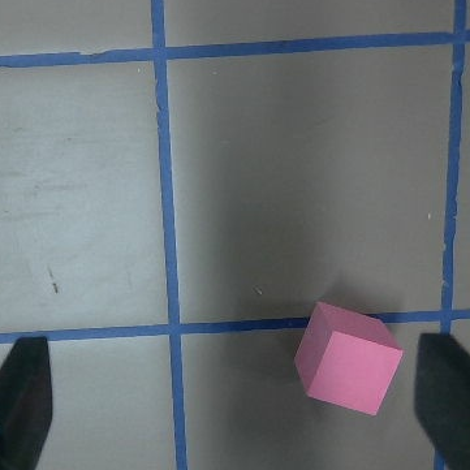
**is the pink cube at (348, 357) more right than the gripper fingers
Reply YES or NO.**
YES

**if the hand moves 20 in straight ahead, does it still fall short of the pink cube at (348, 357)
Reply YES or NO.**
NO

